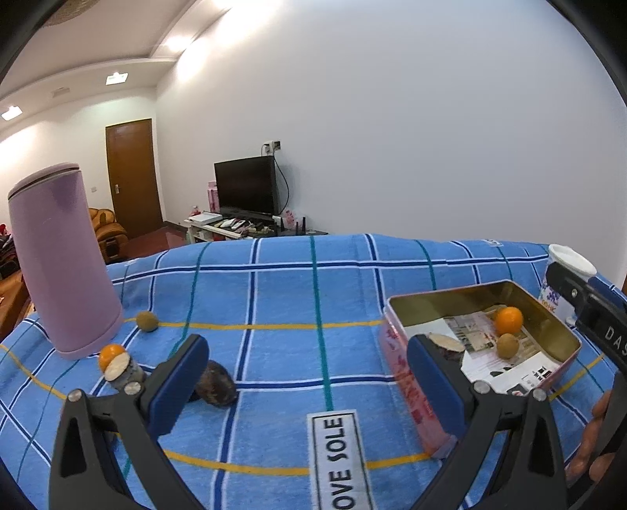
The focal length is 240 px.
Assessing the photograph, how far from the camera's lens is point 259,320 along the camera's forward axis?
0.264 m

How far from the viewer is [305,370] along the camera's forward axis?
0.661 feet

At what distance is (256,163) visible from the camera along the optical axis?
163.3cm

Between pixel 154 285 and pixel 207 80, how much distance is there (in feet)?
8.983

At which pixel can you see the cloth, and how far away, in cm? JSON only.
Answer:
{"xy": [282, 298], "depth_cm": 28.2}

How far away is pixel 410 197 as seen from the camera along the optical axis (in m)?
1.178

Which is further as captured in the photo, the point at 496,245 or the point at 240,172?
the point at 240,172

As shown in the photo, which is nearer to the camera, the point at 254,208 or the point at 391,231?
the point at 391,231

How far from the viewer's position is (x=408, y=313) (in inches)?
9.17

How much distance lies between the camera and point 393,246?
1.020ft

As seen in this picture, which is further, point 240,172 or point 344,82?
point 240,172

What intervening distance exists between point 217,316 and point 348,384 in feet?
0.550

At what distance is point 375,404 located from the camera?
0.162 m

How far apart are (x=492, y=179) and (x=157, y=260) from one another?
4.289ft

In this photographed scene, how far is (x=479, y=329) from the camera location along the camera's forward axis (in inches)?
8.77

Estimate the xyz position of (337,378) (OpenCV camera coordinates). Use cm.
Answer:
(2.6, 9.5, 19.1)

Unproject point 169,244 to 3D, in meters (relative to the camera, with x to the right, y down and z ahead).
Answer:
(-1.946, -0.344, 2.998)

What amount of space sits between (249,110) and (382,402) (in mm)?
2147
